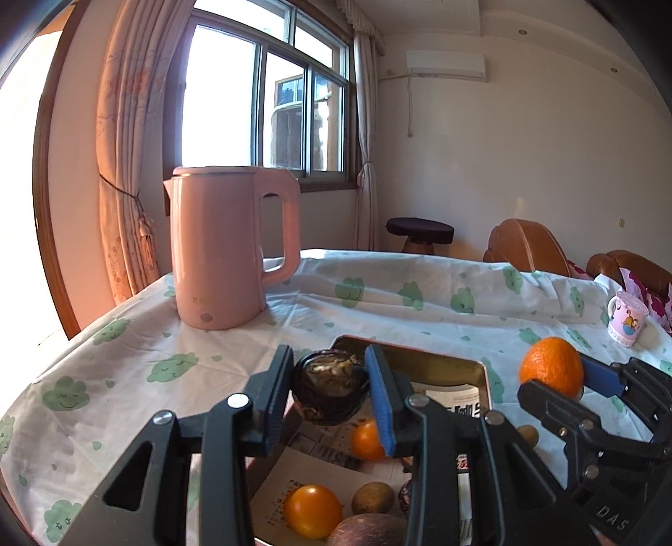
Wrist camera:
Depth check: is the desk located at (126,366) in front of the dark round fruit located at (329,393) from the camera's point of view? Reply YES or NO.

NO

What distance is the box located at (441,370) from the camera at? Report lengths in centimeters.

22.4 cm

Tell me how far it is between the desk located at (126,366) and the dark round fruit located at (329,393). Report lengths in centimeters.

27.9 cm

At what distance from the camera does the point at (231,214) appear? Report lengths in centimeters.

29.3 cm

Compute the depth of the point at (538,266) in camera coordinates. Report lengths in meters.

0.983 m

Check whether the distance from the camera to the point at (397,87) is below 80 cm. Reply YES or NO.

NO

